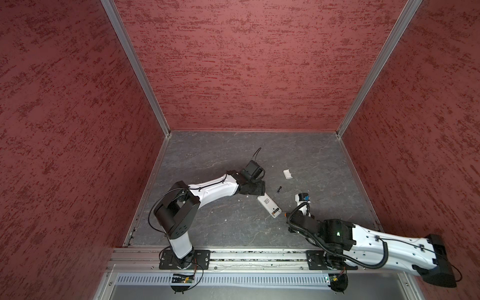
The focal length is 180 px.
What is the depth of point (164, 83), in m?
0.999
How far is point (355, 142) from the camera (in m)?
1.114
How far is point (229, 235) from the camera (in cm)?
81.9
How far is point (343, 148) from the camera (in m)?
1.216
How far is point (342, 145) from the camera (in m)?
1.238
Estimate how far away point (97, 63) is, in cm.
68.5
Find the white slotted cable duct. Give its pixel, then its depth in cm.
(320, 278), 71.9 cm
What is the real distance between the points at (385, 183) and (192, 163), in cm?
101.1
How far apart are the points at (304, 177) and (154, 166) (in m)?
0.898
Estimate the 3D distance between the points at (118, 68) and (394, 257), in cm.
124.8
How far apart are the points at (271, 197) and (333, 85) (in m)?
0.701
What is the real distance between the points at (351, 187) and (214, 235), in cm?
75.6
